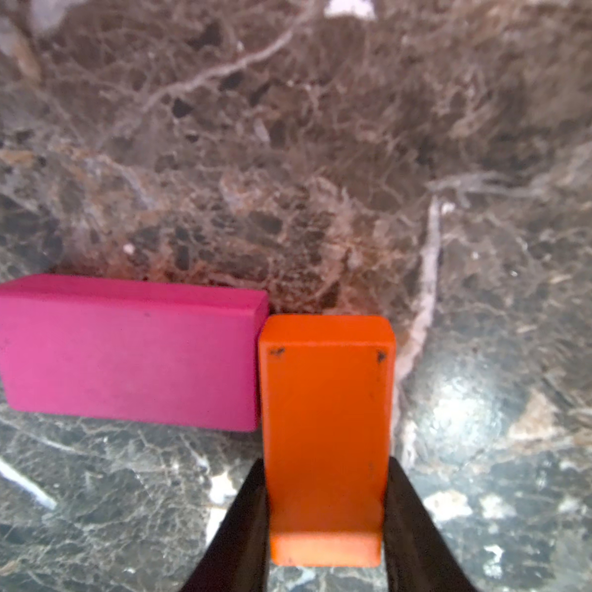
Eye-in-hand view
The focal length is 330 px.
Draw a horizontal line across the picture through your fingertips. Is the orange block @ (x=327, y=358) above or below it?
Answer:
above
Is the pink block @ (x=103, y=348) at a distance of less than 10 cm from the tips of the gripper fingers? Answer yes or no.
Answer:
yes
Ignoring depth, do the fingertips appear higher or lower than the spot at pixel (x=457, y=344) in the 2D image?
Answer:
lower
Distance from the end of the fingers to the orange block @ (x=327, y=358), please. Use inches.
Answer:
~2 in
